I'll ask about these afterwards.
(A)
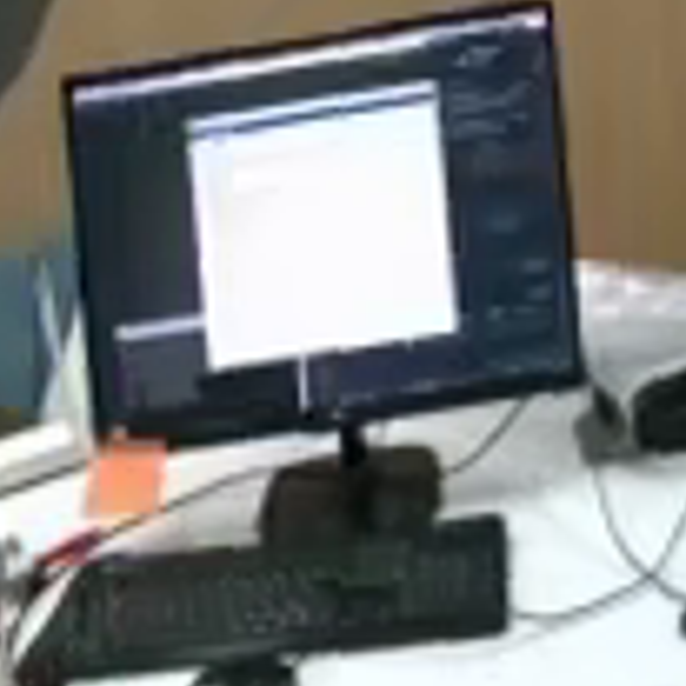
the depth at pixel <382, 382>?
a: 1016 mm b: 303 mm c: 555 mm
a: 1016 mm

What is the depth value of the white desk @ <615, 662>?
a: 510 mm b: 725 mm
b: 725 mm

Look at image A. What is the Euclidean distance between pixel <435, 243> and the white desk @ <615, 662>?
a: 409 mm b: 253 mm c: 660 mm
a: 409 mm

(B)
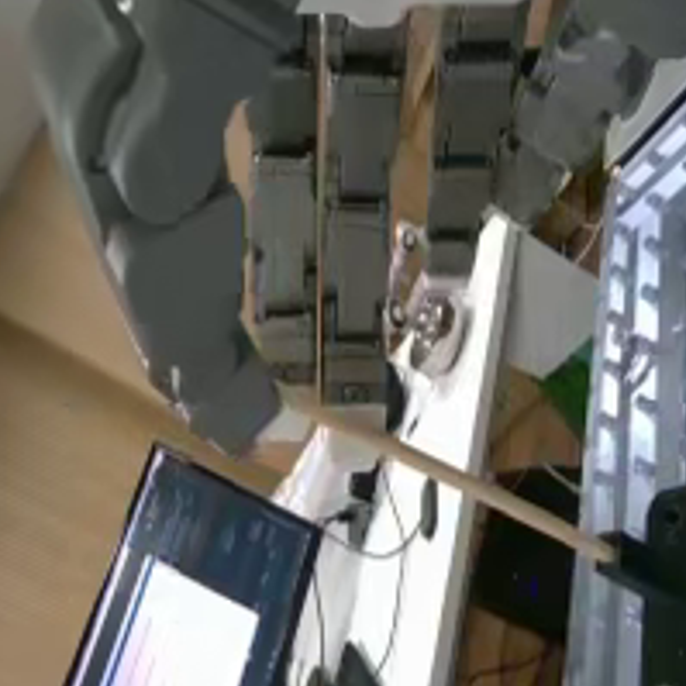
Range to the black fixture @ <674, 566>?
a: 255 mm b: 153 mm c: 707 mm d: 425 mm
b: 153 mm

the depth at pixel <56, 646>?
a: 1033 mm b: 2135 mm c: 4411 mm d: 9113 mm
b: 2135 mm

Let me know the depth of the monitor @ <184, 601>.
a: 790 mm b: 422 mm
a: 790 mm

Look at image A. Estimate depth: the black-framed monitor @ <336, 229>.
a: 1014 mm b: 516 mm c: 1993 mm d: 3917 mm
a: 1014 mm

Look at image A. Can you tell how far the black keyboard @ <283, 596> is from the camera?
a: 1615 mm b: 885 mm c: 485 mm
b: 885 mm

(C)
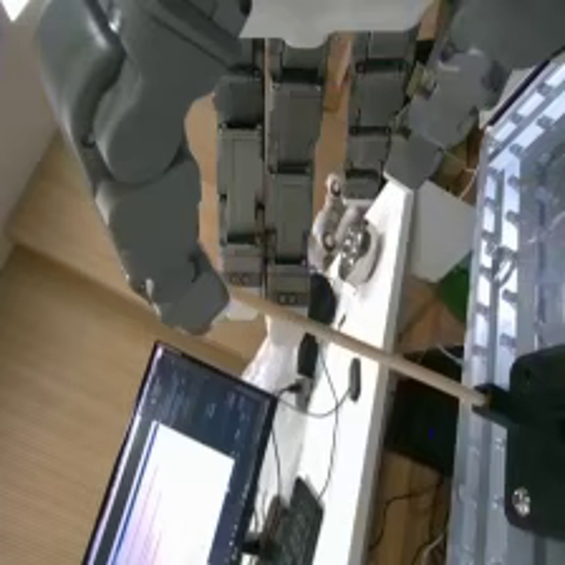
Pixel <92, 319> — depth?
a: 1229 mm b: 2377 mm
b: 2377 mm

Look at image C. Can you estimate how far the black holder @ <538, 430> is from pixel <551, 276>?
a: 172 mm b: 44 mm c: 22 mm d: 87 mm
d: 87 mm

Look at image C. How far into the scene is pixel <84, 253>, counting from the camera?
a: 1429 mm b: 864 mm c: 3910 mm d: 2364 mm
d: 2364 mm

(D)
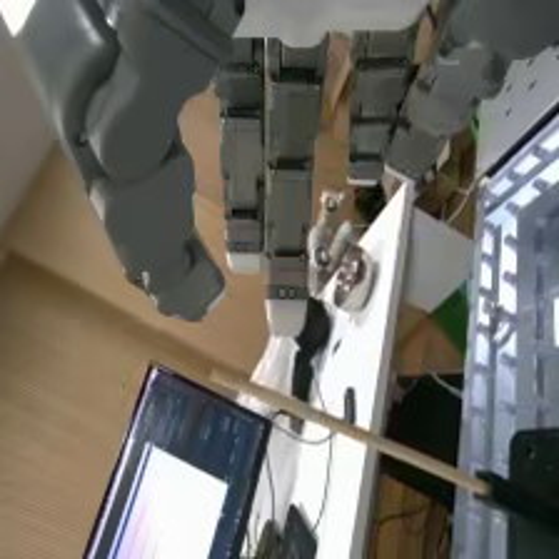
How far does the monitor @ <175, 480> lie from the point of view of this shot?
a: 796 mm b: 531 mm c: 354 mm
a: 796 mm

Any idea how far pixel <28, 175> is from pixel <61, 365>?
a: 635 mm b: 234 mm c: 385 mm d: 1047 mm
d: 1047 mm

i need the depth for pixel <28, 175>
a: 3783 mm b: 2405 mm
b: 2405 mm

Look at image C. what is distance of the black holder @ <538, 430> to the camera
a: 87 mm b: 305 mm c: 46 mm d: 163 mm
d: 163 mm

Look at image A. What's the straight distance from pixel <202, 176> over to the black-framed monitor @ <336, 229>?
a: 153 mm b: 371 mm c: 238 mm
a: 153 mm

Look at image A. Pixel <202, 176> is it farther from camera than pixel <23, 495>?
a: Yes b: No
b: No

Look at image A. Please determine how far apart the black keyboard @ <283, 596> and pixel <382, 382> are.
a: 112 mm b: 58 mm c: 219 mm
c: 219 mm

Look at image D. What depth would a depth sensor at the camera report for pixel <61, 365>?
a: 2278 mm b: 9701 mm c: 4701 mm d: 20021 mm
a: 2278 mm

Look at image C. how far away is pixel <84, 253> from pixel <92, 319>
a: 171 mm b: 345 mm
b: 345 mm

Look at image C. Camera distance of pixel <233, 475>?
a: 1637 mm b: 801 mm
b: 801 mm

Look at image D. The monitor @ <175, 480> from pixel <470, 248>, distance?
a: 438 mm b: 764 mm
b: 764 mm

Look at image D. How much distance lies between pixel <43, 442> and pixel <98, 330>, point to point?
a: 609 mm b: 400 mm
a: 609 mm

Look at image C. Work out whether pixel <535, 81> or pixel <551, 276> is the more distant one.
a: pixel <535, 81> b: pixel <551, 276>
a: pixel <535, 81>

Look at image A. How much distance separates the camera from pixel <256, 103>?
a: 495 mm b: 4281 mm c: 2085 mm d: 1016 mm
d: 1016 mm

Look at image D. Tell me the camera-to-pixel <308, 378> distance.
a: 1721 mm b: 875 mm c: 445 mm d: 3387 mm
b: 875 mm

